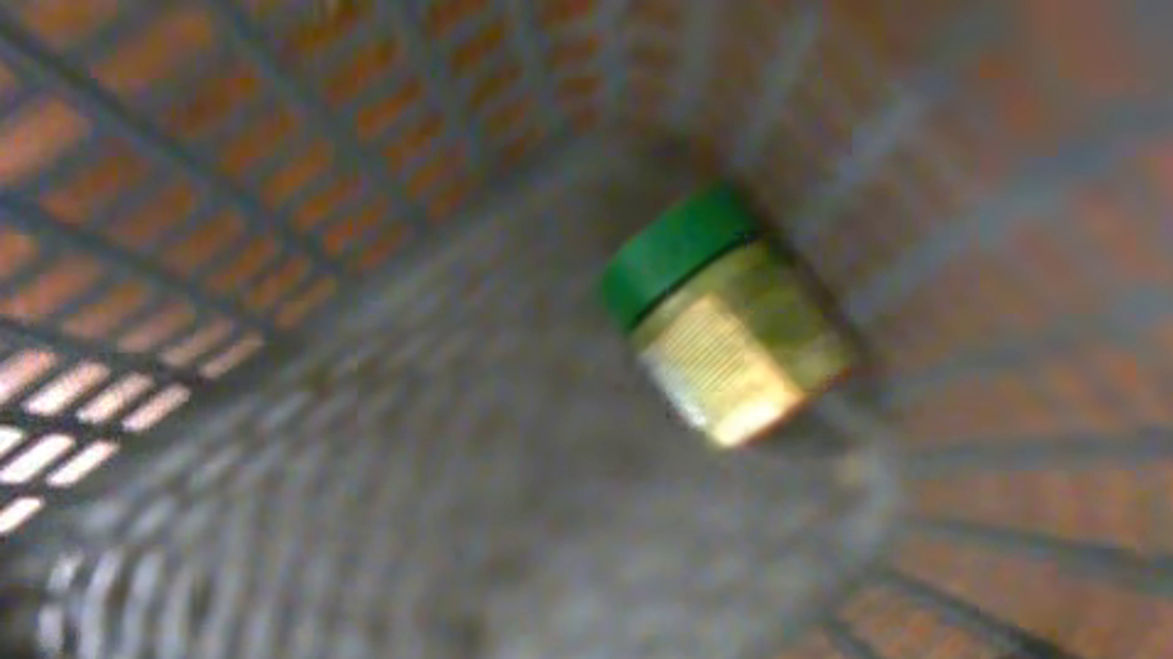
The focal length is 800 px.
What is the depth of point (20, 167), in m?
0.19
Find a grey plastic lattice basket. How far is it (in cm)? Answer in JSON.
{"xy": [260, 211], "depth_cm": 25.4}
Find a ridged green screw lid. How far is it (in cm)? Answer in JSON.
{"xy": [706, 221], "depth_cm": 28.2}
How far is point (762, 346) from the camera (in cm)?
28.0
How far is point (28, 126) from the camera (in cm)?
17.9
